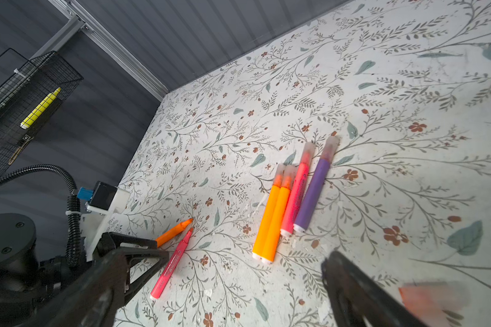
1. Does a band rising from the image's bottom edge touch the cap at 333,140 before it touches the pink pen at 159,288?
no
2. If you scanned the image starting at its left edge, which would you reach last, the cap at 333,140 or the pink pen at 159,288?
the cap
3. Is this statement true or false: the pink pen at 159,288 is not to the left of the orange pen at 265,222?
false
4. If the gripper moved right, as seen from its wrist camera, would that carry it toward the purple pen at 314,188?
yes
